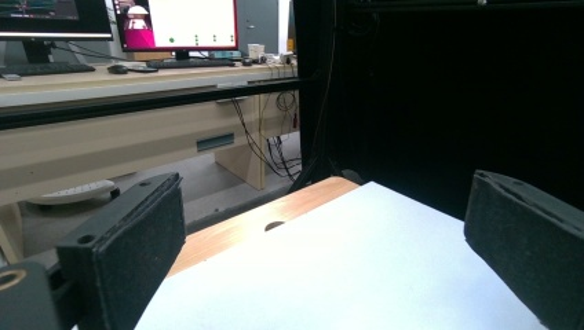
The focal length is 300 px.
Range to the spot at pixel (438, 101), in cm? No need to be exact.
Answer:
125cm
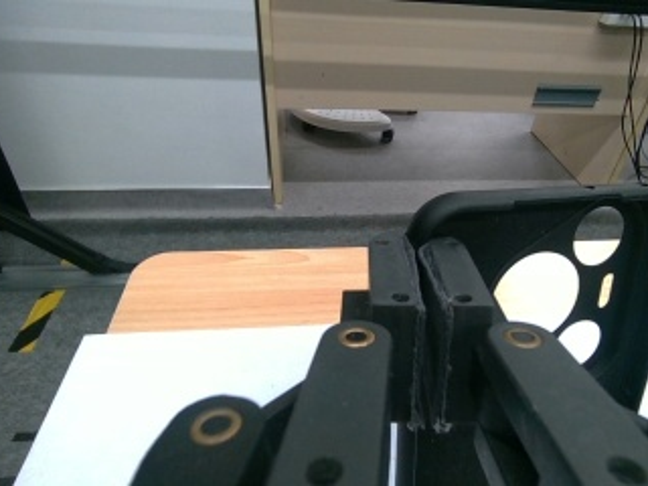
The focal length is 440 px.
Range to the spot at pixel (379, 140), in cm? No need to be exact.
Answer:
182cm
